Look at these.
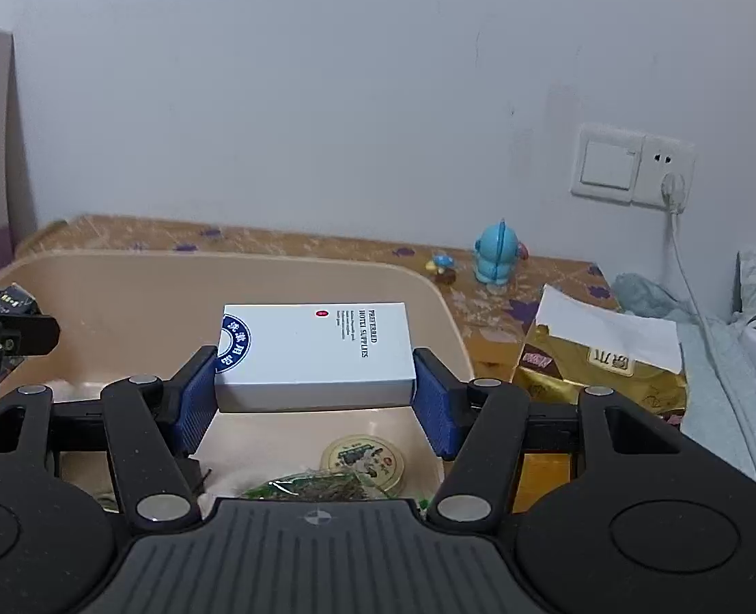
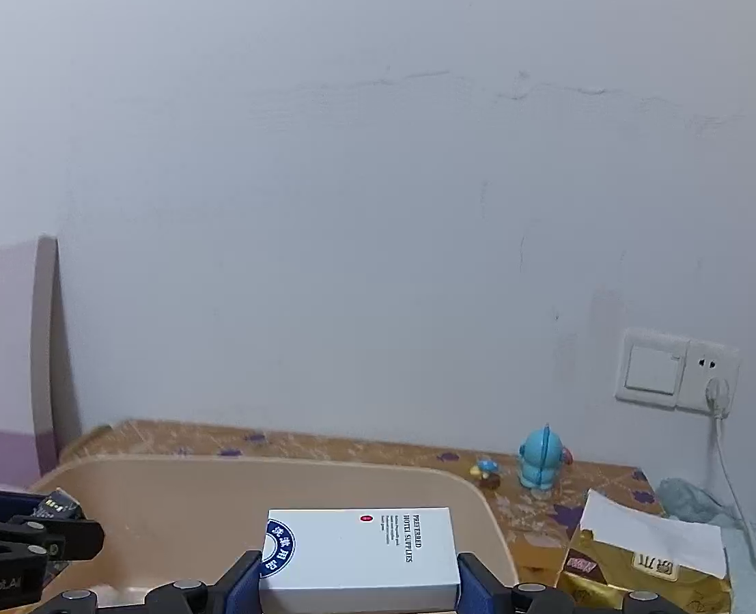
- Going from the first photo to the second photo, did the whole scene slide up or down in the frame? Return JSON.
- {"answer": "down"}
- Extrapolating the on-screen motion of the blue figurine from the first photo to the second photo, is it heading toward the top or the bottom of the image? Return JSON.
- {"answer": "the bottom"}
